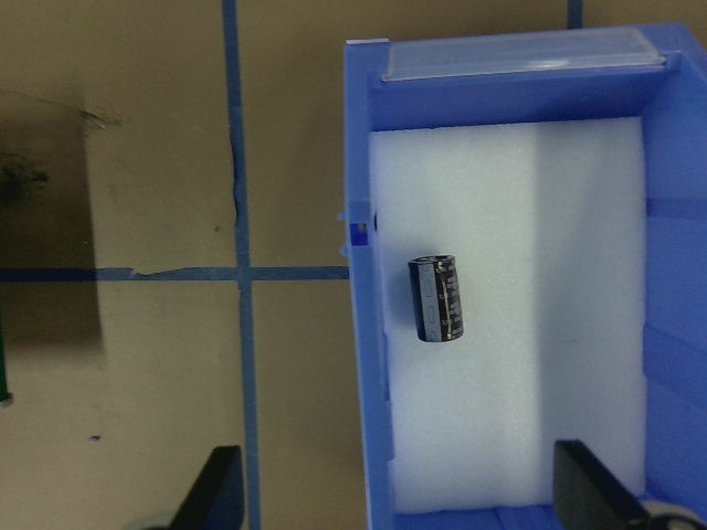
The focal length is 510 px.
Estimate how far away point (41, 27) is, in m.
0.36
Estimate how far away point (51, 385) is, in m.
0.39
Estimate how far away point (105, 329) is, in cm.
38.3
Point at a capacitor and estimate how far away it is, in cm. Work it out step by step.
Location: (433, 273)
Edges: (431, 256), (442, 342)
Size in pixels = sqrt((442 - 431)**2 + (342 - 256)**2) = 87 px
Actual size ~ 5.8 cm
Depth = focal length * actual size / size in pixels = 510 * 5.8 / 87 = 34.0 cm
